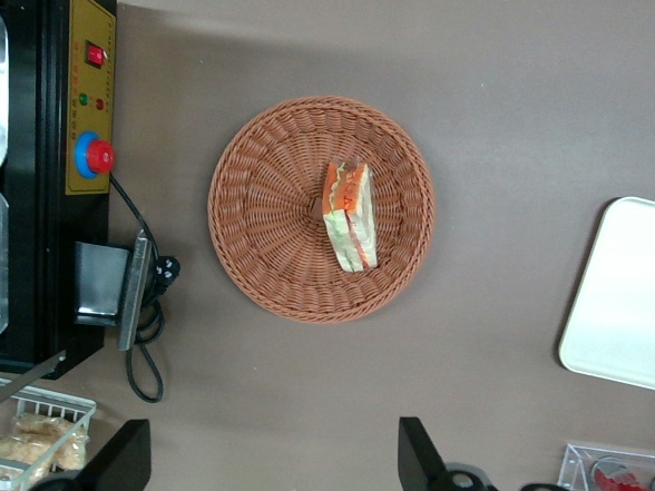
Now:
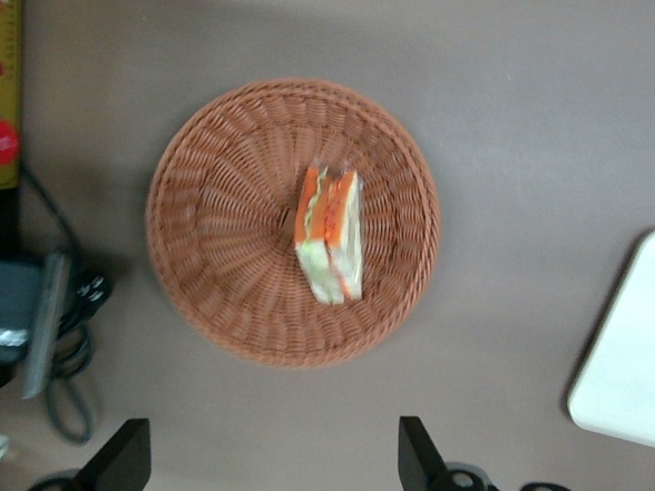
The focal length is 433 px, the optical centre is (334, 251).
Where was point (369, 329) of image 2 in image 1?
[384, 288]
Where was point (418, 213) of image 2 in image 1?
[417, 193]
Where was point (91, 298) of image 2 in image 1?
[165, 275]
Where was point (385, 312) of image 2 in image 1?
[396, 274]
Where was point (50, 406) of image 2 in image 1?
[129, 372]
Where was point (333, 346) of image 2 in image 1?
[356, 304]
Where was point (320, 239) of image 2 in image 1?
[341, 209]
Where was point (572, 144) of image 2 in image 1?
[538, 133]
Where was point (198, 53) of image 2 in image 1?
[242, 84]
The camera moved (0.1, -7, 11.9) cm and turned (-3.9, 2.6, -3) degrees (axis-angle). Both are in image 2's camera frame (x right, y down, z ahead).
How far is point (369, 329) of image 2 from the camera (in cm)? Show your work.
Match in image 1: (384, 288)
Lens distortion: small
With the camera's turn undone = (384, 288) rotated by (3.9, -2.6, 3) degrees = (363, 260)
Disparity in y = 260 − 329 = -69 px
Pixels from centre = 260 − 251 = 9 px
Depth = (focal length × move down − pixels from centre × move ahead) / disparity = (433 × (-7) − 9 × 11.9) / (-69) = (-3031 − 107.1) / (-69) = -3138.1 / (-69) = 45.5 cm
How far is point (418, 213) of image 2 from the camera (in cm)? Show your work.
Match in image 1: (417, 193)
Lens distortion: small
With the camera's turn undone = (417, 193) rotated by (3.9, -2.6, 3) degrees = (401, 167)
Disparity in y = 167 − 213 = -46 px
Pixels from centre = 167 − 251 = -84 px
Depth = (focal length × move down − pixels from centre × move ahead) / disparity = (433 × (-7) − (-84) × 11.9) / (-46) = (-3031 − (-999.6)) / (-46) = -2031.4 / (-46) = 44.2 cm
